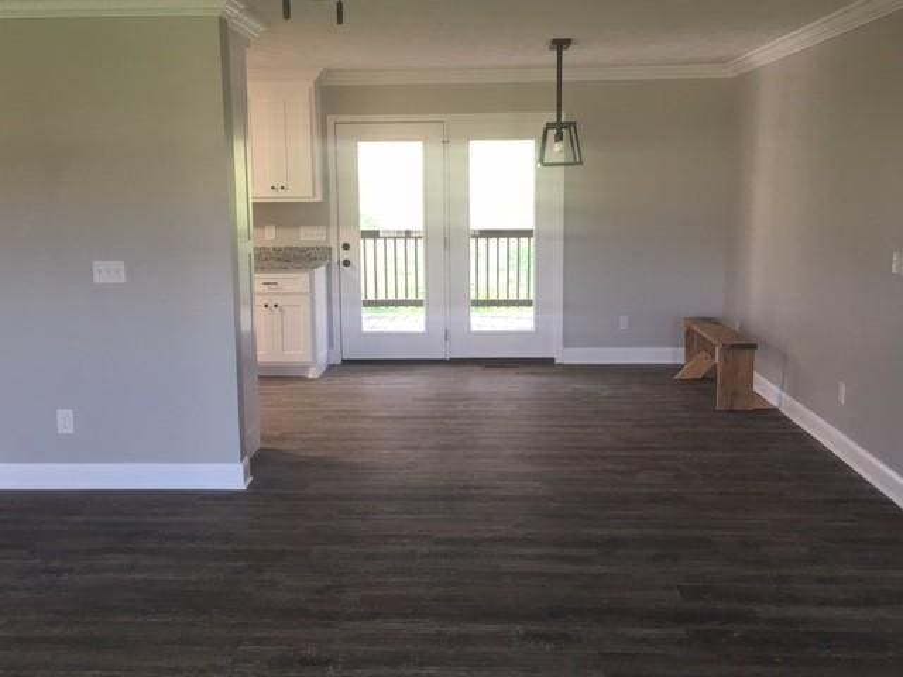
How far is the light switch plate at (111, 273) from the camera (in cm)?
418.0
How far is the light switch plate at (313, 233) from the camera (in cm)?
724.6
